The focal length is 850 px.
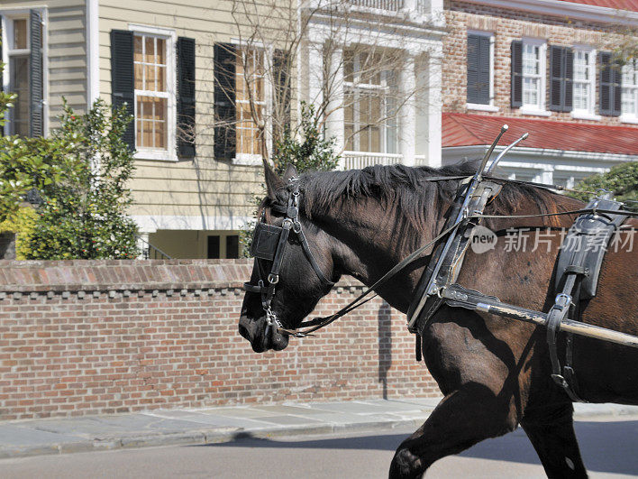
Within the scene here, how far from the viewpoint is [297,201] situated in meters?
5.00

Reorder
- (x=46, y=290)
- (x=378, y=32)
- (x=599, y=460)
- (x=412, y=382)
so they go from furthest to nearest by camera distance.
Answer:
(x=378, y=32) → (x=412, y=382) → (x=46, y=290) → (x=599, y=460)

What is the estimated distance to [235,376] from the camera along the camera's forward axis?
12.2 metres

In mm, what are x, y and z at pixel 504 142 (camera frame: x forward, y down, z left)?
(19468, -2195, -4215)

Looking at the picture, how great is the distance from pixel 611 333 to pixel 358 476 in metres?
4.24

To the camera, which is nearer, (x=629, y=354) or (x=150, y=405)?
(x=629, y=354)

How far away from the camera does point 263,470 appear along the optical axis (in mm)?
8096

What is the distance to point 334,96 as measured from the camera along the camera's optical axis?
1685cm

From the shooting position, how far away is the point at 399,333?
529 inches

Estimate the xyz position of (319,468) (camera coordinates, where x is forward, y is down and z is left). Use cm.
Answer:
(816, 219, 0)

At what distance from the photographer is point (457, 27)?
22102mm

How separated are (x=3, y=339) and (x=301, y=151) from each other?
5799mm

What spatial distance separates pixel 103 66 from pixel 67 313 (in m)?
6.41

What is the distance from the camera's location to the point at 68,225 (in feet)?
40.1

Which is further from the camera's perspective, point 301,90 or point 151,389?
point 301,90

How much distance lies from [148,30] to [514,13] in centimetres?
1104

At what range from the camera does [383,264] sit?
4.88 m

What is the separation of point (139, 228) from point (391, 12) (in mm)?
7214

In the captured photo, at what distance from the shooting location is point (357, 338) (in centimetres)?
1311

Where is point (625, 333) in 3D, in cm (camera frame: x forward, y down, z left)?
(409, 45, -146)

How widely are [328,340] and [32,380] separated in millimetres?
4304

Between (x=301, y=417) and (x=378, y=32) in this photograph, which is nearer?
(x=301, y=417)

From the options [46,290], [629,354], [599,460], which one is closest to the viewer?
[629,354]
